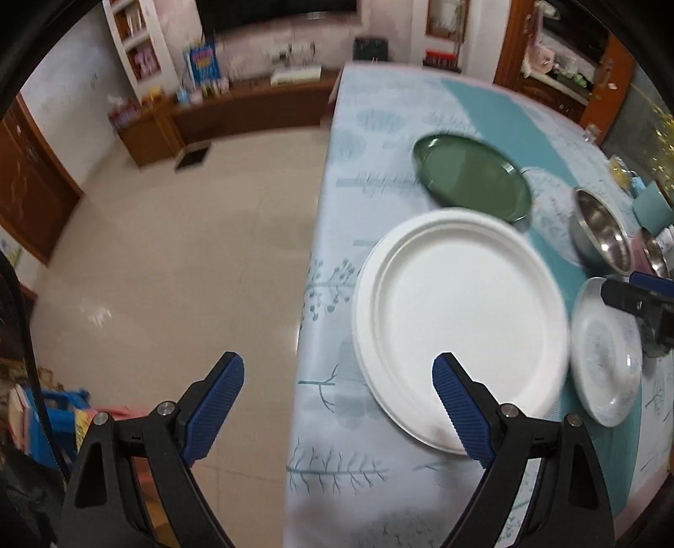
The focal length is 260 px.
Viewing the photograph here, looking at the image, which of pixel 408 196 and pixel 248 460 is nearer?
pixel 408 196

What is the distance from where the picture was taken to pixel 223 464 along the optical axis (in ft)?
2.427

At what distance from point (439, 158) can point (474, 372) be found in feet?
0.878

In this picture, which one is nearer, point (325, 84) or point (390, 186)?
point (390, 186)

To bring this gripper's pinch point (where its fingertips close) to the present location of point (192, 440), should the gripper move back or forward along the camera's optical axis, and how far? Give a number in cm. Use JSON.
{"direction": "back", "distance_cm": 6.8}

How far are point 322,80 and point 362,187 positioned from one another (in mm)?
1580

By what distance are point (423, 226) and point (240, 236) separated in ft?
3.712

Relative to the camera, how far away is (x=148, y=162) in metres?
1.599

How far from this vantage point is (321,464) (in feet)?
0.534

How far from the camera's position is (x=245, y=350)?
3.145ft

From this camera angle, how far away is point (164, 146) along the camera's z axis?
149.0cm

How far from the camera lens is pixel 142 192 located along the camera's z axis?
147.1 centimetres

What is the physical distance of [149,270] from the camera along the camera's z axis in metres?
1.149

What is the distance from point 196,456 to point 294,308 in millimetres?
978

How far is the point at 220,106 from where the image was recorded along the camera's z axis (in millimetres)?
1359

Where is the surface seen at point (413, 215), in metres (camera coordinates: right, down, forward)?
(0.083, -0.075, 0.261)

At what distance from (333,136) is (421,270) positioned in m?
0.245

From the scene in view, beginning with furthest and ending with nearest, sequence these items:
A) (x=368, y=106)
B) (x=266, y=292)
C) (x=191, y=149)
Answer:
1. (x=191, y=149)
2. (x=266, y=292)
3. (x=368, y=106)

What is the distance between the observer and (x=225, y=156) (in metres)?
1.529

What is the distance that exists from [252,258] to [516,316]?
43.43 inches

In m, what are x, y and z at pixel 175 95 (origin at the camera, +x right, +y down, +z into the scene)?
(-1.253, -1.487, 1.315)

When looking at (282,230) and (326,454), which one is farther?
(282,230)

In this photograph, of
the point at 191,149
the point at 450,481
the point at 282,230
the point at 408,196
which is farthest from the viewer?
the point at 191,149

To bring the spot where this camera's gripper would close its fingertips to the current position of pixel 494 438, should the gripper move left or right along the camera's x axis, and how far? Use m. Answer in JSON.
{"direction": "right", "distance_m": 0.051}

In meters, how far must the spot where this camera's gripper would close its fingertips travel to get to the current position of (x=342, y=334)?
0.079

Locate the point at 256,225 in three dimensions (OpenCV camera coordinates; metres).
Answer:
(-0.396, -0.302, 1.227)

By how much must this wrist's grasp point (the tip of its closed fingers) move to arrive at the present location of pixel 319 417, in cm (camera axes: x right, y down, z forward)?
(-1.2, 6.6, 4.9)
